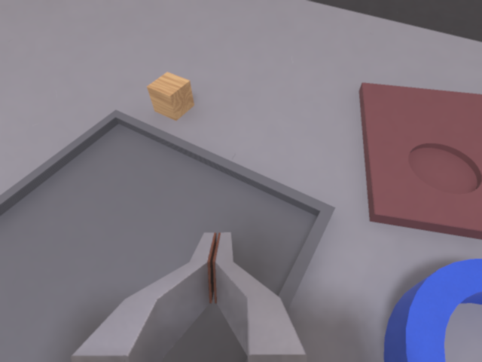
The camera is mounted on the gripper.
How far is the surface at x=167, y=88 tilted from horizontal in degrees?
0°.
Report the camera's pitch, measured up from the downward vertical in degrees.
38°.
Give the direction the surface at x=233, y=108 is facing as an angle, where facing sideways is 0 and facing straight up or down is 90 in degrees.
90°.
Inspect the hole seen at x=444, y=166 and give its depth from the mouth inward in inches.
0.2 inches.
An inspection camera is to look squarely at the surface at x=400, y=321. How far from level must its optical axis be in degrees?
0°.
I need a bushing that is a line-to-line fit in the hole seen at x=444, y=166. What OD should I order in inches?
1.8 inches.
